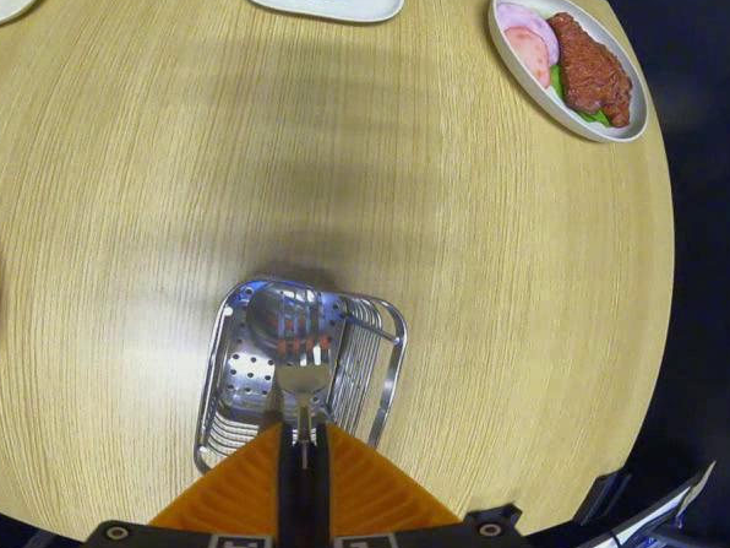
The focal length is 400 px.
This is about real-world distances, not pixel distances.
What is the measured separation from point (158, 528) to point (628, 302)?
0.387m

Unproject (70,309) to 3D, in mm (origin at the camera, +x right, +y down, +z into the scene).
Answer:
(-187, 28, 206)

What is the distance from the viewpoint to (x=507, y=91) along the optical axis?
286 mm

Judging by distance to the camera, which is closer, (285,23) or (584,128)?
(285,23)

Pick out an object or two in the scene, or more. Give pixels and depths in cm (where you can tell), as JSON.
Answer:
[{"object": "wire cutlery holder", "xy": [388, 350]}, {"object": "fork", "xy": [304, 384]}, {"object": "desk", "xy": [124, 178], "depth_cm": 21.7}]

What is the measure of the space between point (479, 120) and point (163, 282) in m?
0.260

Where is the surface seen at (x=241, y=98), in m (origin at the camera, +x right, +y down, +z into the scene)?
(-0.079, -0.136, 0.236)

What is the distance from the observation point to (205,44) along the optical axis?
22.9cm

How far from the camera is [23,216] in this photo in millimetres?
196

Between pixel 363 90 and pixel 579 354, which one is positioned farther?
pixel 579 354

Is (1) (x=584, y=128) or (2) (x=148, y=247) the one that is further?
(1) (x=584, y=128)

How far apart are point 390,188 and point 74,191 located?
0.696 ft

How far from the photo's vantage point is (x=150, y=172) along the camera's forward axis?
8.72 inches

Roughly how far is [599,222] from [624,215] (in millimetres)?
41

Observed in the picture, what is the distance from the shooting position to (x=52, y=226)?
0.203 meters

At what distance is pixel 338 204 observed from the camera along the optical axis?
0.251 meters

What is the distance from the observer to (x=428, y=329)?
263mm

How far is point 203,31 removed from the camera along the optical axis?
229mm
